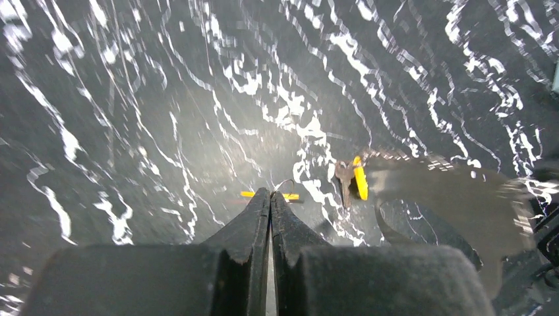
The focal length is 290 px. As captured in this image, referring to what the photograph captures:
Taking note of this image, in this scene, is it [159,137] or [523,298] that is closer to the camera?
[159,137]

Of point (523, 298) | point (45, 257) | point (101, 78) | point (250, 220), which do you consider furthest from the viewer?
point (523, 298)

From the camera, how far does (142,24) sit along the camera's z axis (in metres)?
0.310

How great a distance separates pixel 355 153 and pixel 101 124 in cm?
27.2

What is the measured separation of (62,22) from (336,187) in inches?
13.42

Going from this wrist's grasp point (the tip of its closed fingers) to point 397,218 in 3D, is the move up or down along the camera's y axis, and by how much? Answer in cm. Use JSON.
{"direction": "down", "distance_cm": 4.7}

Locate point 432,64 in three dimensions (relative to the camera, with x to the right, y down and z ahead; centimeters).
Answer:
(20.3, -12.4, 36.4)

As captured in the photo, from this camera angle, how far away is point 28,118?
0.275 meters

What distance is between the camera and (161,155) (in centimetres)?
29.0

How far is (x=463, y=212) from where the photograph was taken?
0.327 metres

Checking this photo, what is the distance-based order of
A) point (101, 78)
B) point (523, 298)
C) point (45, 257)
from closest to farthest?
point (45, 257) → point (101, 78) → point (523, 298)

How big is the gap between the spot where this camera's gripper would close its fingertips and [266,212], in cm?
3.3

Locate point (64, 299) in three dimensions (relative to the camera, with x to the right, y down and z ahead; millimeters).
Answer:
(-22, 15, 30)

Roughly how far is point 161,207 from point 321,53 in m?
0.249

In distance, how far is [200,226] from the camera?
0.932ft

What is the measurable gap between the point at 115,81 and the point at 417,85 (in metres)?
0.350

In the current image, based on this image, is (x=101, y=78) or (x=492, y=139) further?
(x=492, y=139)

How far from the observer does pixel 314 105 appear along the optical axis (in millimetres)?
327

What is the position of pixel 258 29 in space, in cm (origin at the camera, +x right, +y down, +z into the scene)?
(-1.8, -15.4, 33.2)

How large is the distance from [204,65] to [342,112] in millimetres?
165

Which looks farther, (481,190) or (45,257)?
(481,190)

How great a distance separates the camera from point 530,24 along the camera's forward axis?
1.325 feet

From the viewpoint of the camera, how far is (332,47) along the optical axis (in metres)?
0.344

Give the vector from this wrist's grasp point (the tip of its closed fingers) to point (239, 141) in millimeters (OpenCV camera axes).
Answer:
(-35, -38, 156)

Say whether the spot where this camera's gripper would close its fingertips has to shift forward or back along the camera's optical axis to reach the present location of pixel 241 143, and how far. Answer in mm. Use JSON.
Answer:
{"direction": "forward", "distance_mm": 156}

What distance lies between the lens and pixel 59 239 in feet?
0.859

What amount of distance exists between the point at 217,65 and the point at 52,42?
0.170 metres
